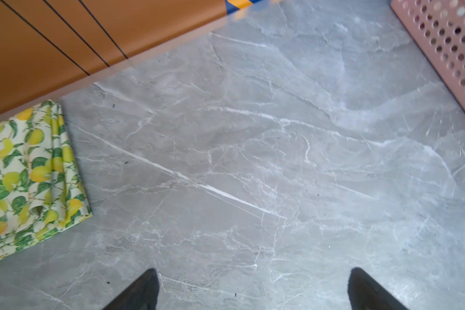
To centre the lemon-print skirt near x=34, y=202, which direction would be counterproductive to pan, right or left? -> right
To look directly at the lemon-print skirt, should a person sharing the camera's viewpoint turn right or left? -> left
